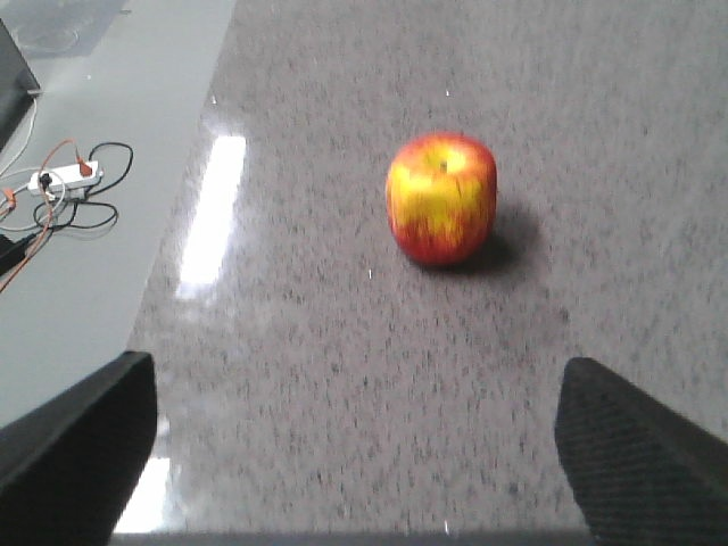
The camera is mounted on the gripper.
### Determine the physical width of the apple near (440, 179).
Best guess: 6.3 centimeters.

